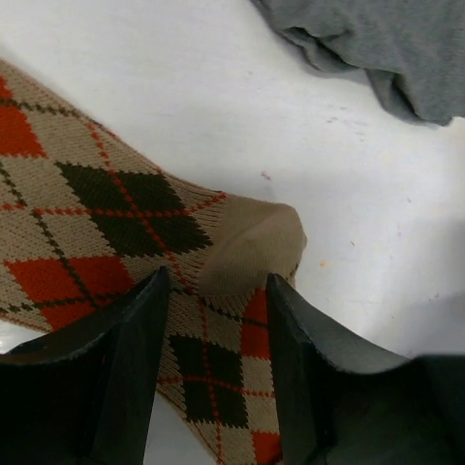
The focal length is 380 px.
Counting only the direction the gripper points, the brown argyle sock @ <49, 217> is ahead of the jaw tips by 0.6 centimeters.
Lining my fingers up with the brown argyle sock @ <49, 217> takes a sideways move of 5.8 centimeters left.
